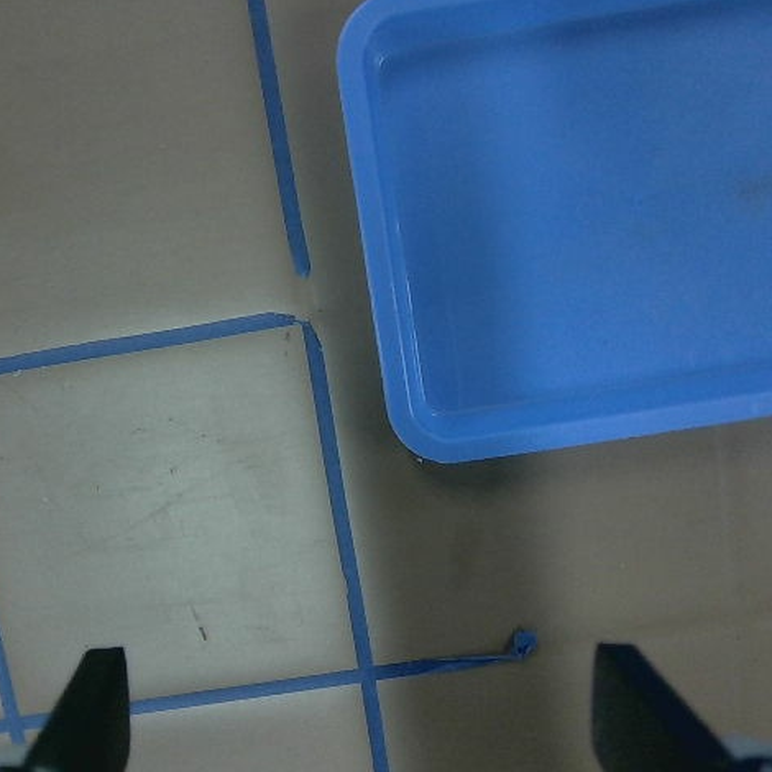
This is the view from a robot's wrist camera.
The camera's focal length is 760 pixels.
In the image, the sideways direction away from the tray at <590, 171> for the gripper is left.
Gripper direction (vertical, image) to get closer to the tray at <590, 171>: up.
